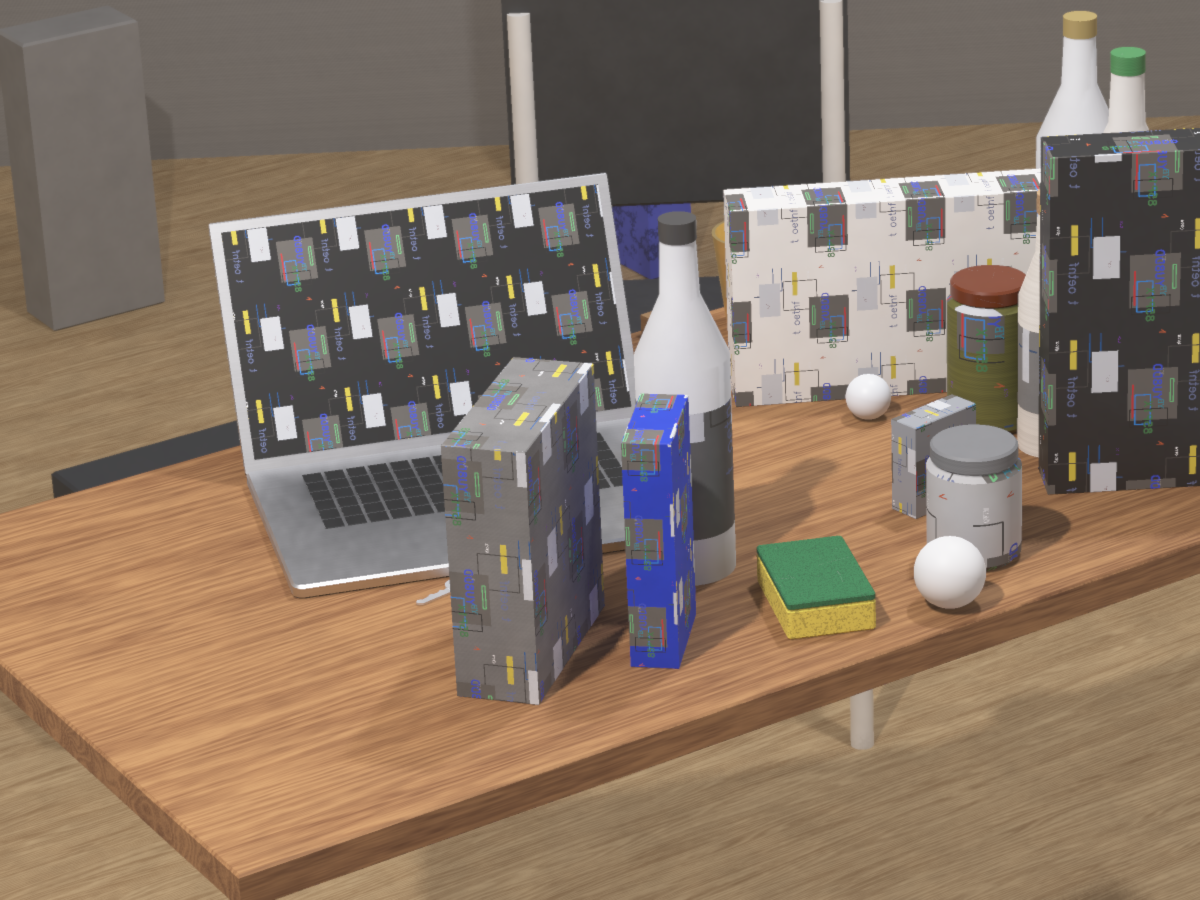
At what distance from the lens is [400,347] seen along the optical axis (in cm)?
323.8

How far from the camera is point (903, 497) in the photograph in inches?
121.86

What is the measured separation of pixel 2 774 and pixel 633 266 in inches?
69.11

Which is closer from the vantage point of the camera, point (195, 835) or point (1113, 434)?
point (195, 835)

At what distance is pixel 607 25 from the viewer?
14.903ft

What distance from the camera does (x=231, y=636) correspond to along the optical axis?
2.950 meters

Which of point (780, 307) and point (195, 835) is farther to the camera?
point (780, 307)

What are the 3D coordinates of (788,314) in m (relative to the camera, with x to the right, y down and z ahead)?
(0.166, -0.119, 3.284)

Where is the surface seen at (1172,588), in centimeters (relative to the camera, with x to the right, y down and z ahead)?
(74.6, 18.1, 486.8)

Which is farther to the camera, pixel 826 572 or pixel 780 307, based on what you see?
pixel 780 307

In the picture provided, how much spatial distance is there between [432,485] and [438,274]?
0.664ft

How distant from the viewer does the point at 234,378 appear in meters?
3.208

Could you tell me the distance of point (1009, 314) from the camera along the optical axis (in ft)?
10.454

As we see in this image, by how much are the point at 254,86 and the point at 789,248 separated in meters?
3.355

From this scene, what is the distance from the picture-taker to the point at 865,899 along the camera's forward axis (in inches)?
165.24

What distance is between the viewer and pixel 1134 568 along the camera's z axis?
3000mm

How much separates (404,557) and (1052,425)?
54.8 cm
